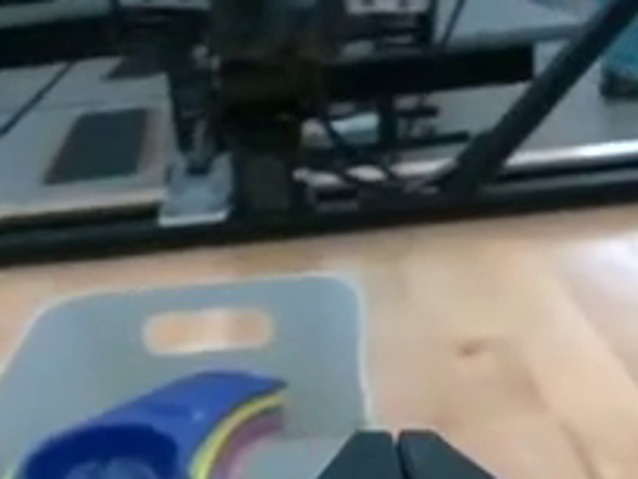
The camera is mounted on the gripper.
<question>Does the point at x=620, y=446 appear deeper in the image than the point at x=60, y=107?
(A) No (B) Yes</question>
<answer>A</answer>
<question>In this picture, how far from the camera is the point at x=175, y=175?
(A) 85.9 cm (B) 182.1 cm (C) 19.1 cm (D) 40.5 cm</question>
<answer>A</answer>
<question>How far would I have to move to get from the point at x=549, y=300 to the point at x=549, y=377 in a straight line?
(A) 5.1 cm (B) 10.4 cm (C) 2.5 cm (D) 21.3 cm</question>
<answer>B</answer>
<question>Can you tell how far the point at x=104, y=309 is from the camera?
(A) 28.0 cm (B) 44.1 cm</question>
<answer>B</answer>
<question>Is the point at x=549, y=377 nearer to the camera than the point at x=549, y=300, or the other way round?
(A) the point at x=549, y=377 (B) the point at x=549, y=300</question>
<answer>A</answer>
